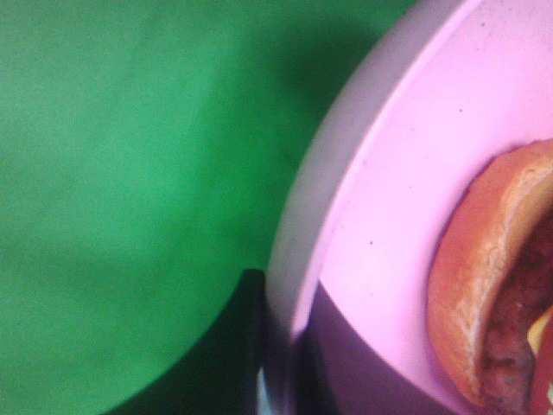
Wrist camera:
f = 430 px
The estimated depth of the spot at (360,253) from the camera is 0.133 meters.
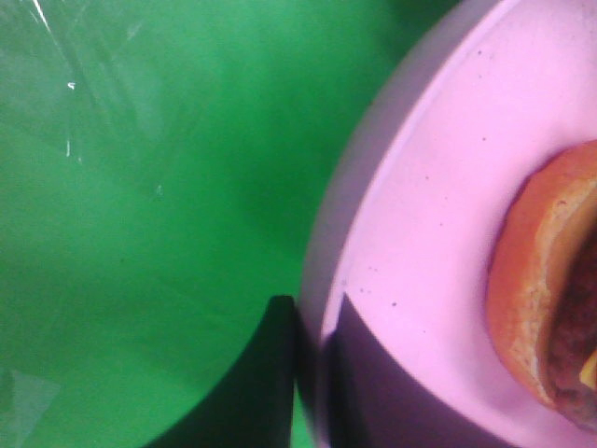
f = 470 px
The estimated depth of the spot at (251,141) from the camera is 0.211 meters.
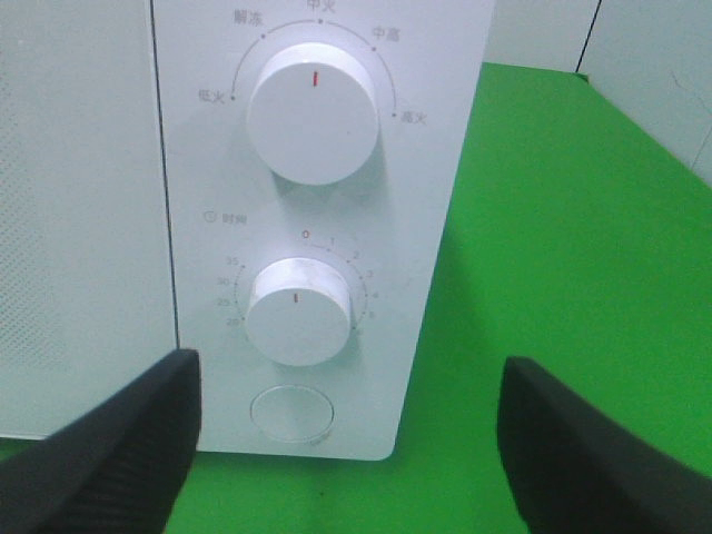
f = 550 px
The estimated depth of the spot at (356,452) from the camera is 0.252 meters.
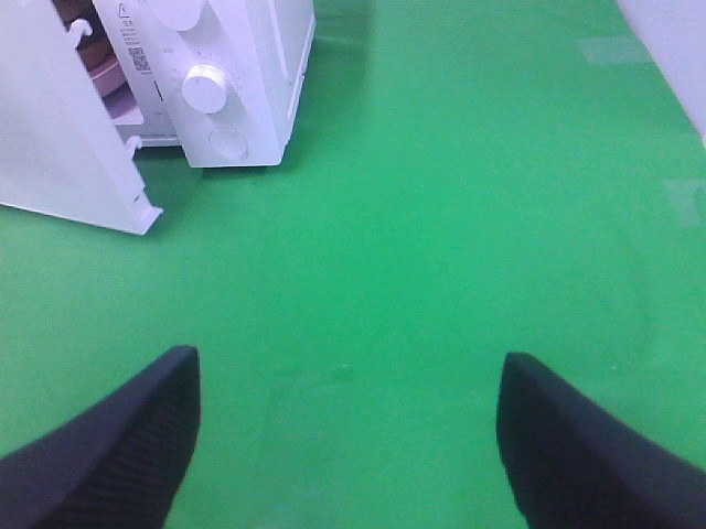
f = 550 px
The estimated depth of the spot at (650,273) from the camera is 0.433 meters.
